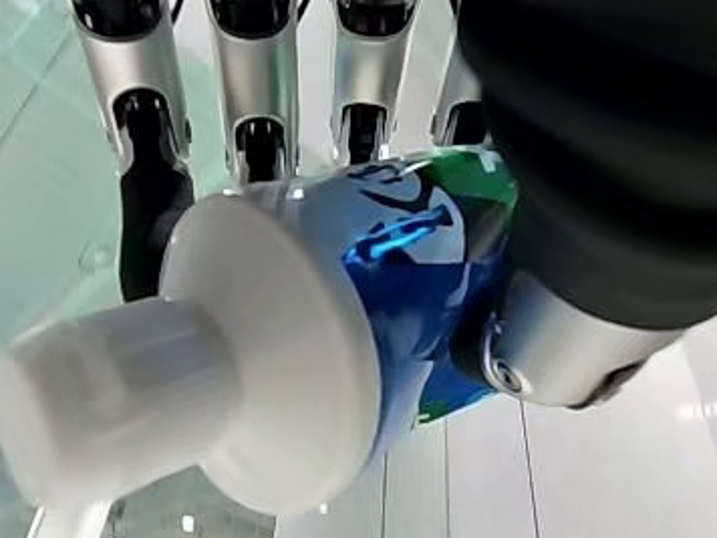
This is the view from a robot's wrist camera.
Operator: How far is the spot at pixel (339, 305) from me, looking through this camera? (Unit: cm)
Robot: Approximately 9.1 cm.
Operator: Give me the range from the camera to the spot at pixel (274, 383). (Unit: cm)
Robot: Approximately 9.6 cm.
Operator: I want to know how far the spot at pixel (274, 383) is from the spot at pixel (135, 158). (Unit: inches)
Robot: Approximately 3.0 in.
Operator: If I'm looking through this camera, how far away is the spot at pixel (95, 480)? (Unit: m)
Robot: Approximately 0.081 m.
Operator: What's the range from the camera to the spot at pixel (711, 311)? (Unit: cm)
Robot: Approximately 8.3 cm.
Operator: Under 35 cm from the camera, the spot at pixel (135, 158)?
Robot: Yes.
